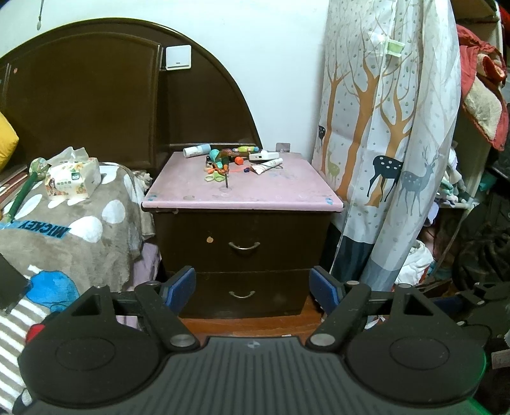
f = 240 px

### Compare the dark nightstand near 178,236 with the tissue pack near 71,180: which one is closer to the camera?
the tissue pack

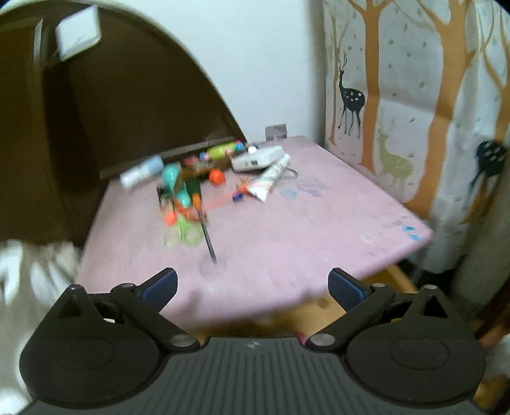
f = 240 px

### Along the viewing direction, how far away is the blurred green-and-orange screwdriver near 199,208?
approximately 33 centimetres

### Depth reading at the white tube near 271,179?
approximately 37 centimetres

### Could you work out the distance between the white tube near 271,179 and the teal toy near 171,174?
approximately 17 centimetres

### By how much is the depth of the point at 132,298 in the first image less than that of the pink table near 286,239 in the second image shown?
19 centimetres

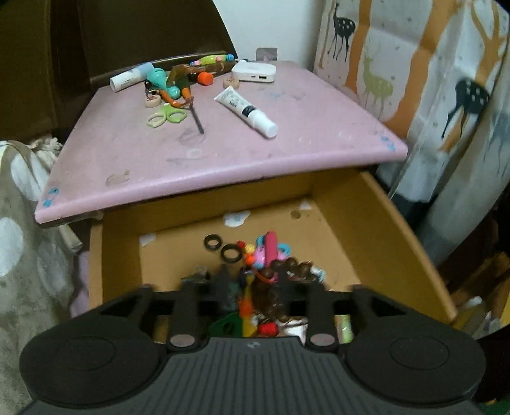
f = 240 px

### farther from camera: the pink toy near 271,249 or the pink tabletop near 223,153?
the pink toy

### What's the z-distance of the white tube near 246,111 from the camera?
approximately 27 centimetres

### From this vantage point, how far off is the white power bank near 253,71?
approximately 37 centimetres

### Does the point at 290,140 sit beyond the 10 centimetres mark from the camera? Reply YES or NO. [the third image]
YES

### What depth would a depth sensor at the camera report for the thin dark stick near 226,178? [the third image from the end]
approximately 62 centimetres

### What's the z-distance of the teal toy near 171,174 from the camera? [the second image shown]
approximately 38 centimetres

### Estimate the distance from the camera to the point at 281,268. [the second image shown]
approximately 24 centimetres

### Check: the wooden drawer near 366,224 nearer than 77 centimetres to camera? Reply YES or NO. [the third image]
YES

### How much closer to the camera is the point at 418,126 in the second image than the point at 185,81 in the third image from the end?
43 centimetres

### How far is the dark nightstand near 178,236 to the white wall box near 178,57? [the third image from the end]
approximately 57 centimetres

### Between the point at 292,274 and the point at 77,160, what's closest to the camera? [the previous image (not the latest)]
the point at 292,274

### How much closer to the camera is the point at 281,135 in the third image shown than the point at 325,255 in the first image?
43 centimetres

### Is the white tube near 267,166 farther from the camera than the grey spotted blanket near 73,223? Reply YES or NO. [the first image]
YES

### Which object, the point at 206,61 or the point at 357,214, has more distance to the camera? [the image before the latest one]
the point at 206,61

